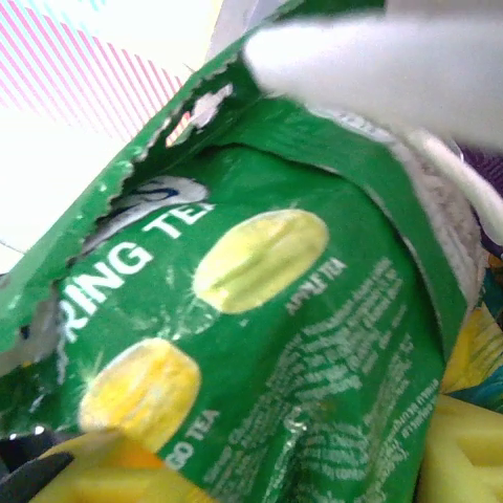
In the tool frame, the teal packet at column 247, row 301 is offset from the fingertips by 1.0 centimeters left, 4.3 centimeters up and 2.3 centimeters back.
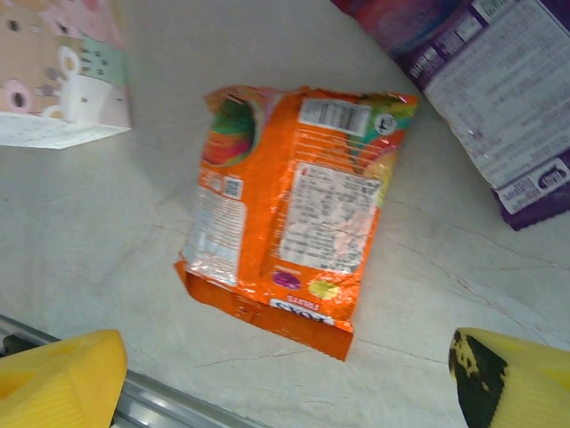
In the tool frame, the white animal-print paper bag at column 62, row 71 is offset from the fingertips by 15.7 centimeters left, 5.5 centimeters up and 19.6 centimeters forward.
